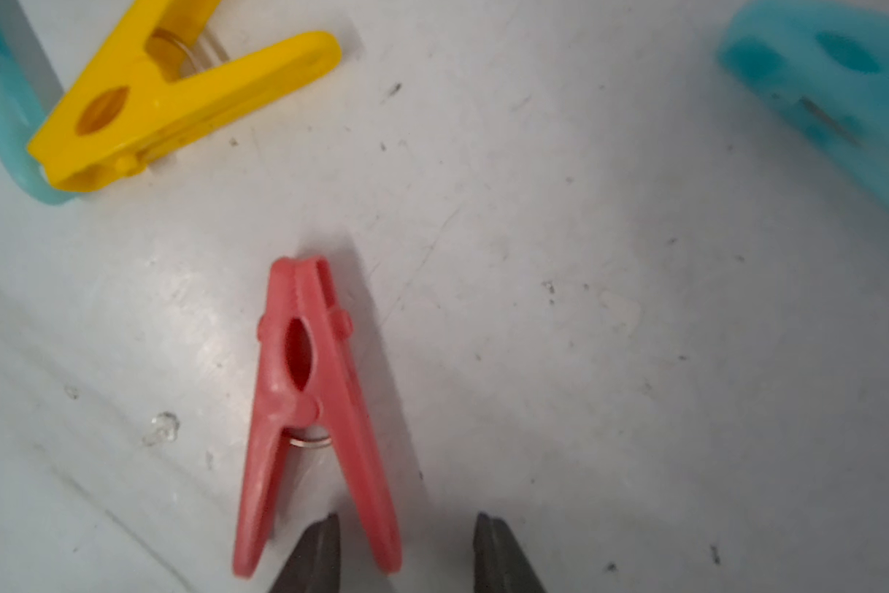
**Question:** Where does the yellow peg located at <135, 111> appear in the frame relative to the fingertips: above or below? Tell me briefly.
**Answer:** The yellow peg located at <135, 111> appears above the fingertips in the frame.

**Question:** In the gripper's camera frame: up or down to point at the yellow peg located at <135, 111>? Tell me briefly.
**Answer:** That's a move up.

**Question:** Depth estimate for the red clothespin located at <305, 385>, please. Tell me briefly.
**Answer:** Maybe 9.2 cm.

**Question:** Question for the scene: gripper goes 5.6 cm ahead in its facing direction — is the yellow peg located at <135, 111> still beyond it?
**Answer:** no

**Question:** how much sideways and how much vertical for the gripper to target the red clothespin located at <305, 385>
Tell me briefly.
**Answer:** Go 2.0 cm to the left and 2.9 cm up.

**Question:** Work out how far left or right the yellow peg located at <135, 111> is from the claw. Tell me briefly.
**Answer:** About 5.0 cm to the left.

